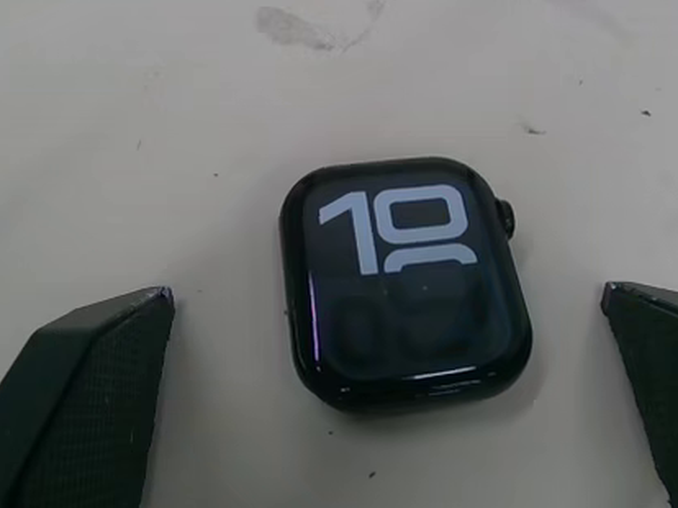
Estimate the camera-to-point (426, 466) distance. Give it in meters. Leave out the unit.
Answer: 0.091
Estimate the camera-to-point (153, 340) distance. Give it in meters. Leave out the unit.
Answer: 0.092
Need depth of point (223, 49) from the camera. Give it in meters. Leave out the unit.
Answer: 0.127
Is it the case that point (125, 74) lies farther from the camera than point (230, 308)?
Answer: yes
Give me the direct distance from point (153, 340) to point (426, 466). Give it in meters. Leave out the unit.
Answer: 0.043
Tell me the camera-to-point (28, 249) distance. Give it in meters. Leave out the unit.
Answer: 0.106
